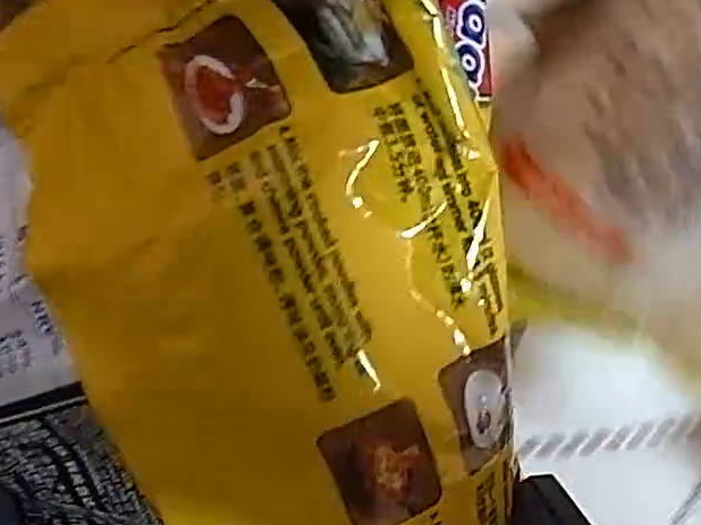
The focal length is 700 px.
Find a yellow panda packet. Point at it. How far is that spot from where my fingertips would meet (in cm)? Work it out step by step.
Where the fingertips would meet: at (258, 472), depth ≈ 13.1 cm
Yellow panda packet: at (265, 248), depth ≈ 7.2 cm
Ahead = object depth - fingertip depth = 7.2 - 13.1 = -5.9 cm
Right of the fingertips ≈ 0.1 cm
Down from the fingertips ≈ -3.9 cm
Straight-line distance = √(ahead² + right² + down²) = √((-5.9)² + 0.1² + (-3.9)²) = 7.1 cm
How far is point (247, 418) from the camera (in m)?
0.080
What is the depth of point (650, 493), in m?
0.130
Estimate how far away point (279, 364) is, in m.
0.077
